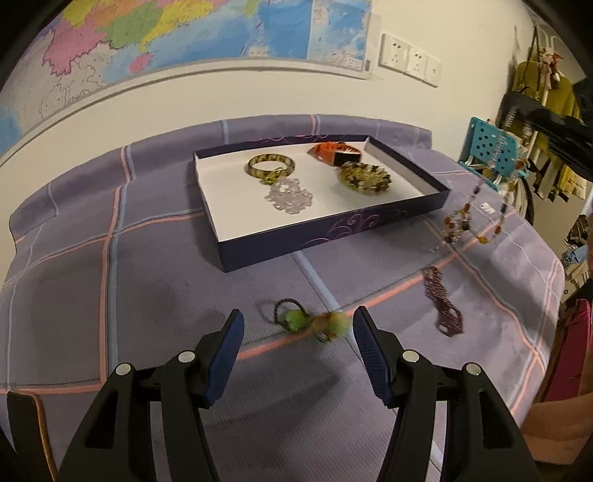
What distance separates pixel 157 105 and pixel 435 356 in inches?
18.06

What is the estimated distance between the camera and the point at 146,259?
0.166 meters

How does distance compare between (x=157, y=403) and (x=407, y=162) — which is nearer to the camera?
(x=157, y=403)

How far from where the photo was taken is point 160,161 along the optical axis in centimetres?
28.9

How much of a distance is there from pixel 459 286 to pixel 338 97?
40.9 cm

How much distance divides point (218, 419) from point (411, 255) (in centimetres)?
20.8

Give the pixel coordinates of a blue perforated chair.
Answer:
(493, 148)

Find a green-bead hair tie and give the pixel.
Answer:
(313, 323)

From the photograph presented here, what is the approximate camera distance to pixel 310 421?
10.3 centimetres

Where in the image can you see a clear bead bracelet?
(289, 195)

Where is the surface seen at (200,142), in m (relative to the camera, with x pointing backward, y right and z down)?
(-0.307, -0.155, -0.181)

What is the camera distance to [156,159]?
11.19 inches

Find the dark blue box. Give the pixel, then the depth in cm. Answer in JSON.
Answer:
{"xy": [315, 237], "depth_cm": 18.8}

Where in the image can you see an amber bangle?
[271, 165]

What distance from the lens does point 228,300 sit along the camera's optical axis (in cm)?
15.2

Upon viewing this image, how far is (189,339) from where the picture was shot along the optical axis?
12.9 cm

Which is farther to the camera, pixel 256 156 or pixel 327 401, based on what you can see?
pixel 256 156

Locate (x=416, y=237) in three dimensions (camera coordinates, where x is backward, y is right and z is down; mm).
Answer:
(-221, 129, -21)

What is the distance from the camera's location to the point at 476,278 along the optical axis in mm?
187

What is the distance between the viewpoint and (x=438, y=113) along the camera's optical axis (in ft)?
1.646

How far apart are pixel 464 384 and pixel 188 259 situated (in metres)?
0.194

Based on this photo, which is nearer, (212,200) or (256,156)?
(212,200)

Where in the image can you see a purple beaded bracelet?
(443, 304)
